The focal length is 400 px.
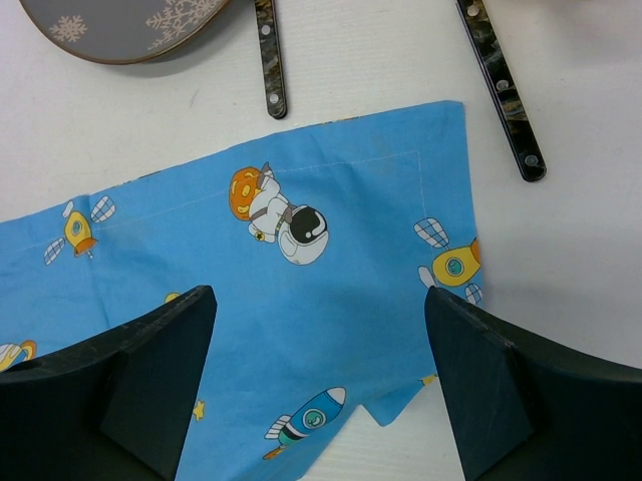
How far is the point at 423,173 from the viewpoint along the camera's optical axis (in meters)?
0.243

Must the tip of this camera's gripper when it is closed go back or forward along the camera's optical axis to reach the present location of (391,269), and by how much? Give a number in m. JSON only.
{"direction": "forward", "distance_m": 0.098}

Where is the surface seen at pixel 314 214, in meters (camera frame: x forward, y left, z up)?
(0.259, 0.002, 0.016)

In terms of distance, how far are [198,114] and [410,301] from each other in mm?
194

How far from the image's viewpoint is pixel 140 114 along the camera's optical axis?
29.1cm

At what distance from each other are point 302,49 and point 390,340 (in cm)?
19.6

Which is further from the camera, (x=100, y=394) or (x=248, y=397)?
(x=248, y=397)

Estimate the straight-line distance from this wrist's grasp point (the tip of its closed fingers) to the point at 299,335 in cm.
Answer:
11.5

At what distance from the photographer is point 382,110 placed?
24.8cm

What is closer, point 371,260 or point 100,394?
point 100,394

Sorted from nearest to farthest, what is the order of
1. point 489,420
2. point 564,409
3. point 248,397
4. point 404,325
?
1. point 564,409
2. point 489,420
3. point 404,325
4. point 248,397

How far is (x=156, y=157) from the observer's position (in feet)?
0.948

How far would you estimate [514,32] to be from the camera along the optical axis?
0.747ft

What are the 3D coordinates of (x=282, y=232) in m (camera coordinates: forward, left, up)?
(0.266, 0.023, 0.004)

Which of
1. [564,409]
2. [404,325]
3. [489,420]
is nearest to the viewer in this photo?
[564,409]

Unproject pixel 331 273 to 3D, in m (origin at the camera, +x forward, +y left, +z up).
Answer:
(0.254, -0.009, -0.022)

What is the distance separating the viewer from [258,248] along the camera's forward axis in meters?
0.270

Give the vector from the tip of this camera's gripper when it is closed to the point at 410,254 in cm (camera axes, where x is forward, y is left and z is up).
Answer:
(9.6, -5.8, 1.1)

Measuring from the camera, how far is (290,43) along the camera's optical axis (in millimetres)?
261

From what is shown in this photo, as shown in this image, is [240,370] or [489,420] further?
[240,370]

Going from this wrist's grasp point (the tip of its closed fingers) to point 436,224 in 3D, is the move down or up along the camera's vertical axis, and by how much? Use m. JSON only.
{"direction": "up", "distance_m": 0.029}

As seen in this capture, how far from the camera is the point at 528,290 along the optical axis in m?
0.231

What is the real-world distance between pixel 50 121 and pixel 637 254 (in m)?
0.414

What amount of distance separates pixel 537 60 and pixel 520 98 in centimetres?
2.7

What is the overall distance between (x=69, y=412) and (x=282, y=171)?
0.701 ft

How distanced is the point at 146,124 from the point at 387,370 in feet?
0.791

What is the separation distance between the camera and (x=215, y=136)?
0.277 metres
